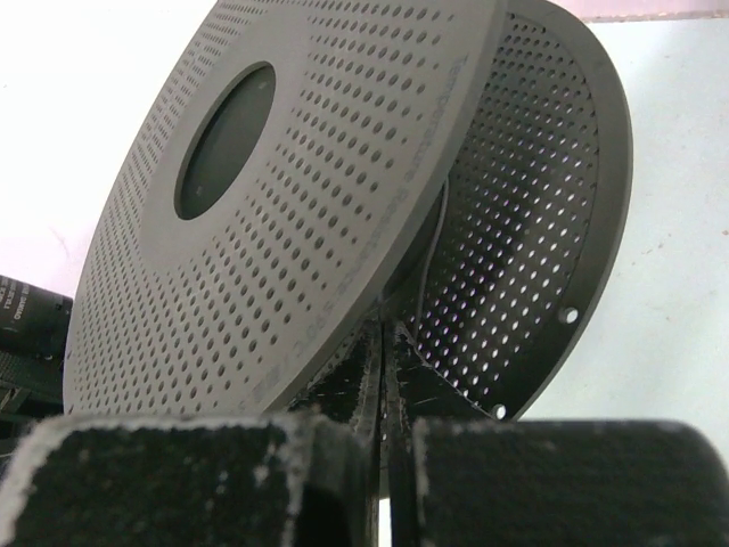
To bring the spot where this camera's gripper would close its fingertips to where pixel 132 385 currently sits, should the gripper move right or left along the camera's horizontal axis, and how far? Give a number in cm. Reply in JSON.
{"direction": "left", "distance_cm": 6.7}

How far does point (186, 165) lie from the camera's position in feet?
0.56

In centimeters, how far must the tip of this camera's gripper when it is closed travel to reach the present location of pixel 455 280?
2.7

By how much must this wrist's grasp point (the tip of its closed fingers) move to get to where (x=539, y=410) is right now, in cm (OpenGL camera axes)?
(13.8, -9.5, -24.5)

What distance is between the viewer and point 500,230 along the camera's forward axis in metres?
0.14

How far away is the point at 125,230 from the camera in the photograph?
18.6 cm

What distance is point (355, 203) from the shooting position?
90 mm

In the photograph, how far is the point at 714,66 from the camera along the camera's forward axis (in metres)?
0.47

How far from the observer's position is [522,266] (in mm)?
135

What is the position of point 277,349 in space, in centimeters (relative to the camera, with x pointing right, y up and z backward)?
(-1.6, -1.4, -9.3)

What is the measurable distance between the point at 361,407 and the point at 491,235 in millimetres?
82

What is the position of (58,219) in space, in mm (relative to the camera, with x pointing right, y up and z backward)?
(-376, 67, -615)

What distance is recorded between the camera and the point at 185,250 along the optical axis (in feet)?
0.46

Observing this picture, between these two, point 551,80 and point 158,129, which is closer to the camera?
point 551,80

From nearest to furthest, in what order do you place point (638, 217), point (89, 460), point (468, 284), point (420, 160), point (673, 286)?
point (89, 460) → point (420, 160) → point (468, 284) → point (673, 286) → point (638, 217)

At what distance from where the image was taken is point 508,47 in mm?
168

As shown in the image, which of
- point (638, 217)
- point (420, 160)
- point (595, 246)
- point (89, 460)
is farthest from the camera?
point (638, 217)

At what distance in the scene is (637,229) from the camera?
1.397 ft

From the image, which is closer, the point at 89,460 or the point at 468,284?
the point at 89,460

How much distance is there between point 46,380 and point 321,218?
0.26 meters

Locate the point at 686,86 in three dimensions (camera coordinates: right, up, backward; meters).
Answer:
(0.324, 0.189, -0.475)

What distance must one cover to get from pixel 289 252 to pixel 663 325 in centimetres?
37.2

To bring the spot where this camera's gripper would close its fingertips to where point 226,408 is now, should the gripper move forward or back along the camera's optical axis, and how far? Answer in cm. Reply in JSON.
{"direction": "back", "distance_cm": 5.1}

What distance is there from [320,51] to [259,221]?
46mm

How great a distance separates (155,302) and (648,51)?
594 millimetres

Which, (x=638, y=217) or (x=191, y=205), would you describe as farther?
(x=638, y=217)

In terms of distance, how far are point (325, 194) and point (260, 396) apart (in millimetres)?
41
